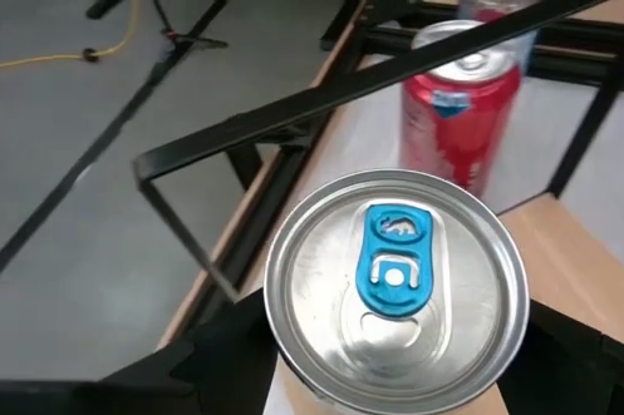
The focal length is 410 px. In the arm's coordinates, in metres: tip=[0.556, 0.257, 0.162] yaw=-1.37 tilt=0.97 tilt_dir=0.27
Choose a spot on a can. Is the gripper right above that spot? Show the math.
Can: pixel (396, 291)
Going straight down, the gripper lands at: (375, 300)
Error right in the image: about 0.005 m
Error up in the image: about -0.010 m, ignoring height (the point only appears above the landing spot because of the viewpoint)
Image right, in the arm's axes = (cos(yaw), sin(yaw)) = (cos(-1.37), sin(-1.37)) = (0.199, -0.980)
Image up, in the arm's axes = (-sin(yaw), cos(yaw)) = (0.980, 0.199)
Move = error right * image right + error up * image up = 0.005 * (0.199, -0.980) + (-0.010) * (0.980, 0.199) = (-0.009, -0.007) m
Target = tip + move = (0.556, 0.257) + (-0.009, -0.007) = (0.547, 0.250) m
Length of the move = sqrt((-0.009)^2 + (-0.007)^2) = 0.011 m
Lined up (within 0.02 m)? 0.011 < 0.02, so yes
